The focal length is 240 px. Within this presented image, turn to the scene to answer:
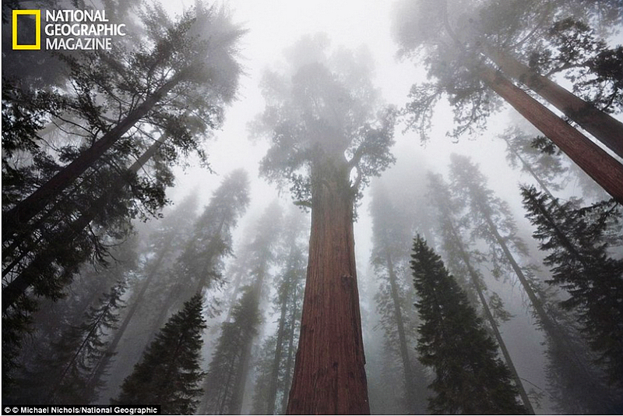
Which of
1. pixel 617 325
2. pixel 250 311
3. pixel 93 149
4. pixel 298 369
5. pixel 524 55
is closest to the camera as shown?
pixel 298 369

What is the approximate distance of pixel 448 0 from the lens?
14453mm

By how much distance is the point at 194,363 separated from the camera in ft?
20.3

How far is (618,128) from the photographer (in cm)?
592

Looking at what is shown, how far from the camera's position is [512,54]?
10258mm

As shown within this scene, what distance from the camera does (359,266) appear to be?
2911 cm

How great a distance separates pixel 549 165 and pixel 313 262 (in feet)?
63.0

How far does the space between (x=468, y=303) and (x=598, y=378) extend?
36.4ft

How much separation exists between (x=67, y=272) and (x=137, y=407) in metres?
3.63

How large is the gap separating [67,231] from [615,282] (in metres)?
17.2

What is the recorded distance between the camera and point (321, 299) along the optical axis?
454cm

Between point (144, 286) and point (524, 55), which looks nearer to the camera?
point (524, 55)

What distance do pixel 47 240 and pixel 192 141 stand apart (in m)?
3.99

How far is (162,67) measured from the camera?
6.68 metres

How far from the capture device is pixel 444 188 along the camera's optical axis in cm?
1908

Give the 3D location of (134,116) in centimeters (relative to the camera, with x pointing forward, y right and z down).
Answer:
(631, -467, -241)

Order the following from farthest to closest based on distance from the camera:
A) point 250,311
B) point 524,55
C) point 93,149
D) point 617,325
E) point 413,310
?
point 413,310, point 250,311, point 524,55, point 617,325, point 93,149

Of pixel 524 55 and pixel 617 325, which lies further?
pixel 524 55

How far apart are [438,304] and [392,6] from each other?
19.6 m

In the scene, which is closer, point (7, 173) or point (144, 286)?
point (7, 173)

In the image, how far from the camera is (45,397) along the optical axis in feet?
35.2

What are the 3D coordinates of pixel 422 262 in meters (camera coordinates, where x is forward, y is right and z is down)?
(8.29, 3.85, 1.90)

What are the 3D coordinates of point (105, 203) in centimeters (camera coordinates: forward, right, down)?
(702, -604, -13)
